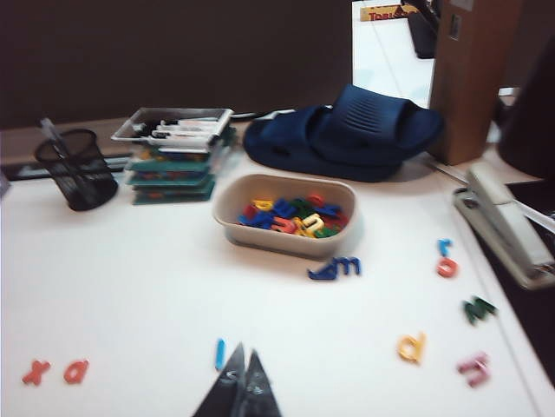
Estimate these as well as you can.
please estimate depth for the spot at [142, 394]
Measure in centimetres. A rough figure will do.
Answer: Approximately 39 cm
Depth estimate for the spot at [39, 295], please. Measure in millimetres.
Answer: Approximately 512 mm
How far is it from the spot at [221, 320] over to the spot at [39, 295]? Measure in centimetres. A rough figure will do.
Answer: Approximately 25 cm
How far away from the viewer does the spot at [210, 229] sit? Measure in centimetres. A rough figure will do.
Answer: Approximately 57 cm
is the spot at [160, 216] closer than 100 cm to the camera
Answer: Yes
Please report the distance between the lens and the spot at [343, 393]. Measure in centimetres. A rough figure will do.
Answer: Approximately 37 cm
